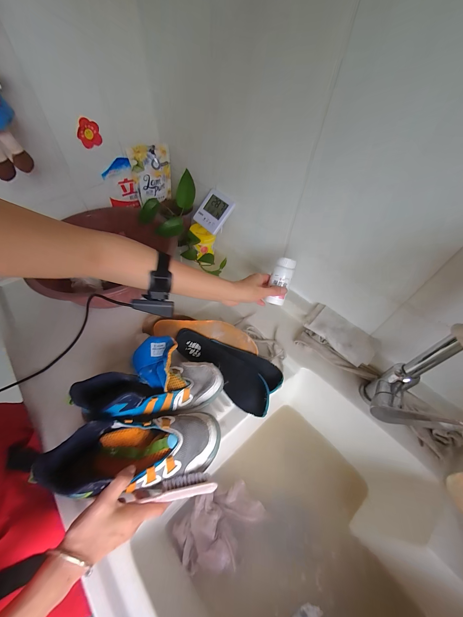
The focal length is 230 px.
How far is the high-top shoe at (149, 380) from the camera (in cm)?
38.8
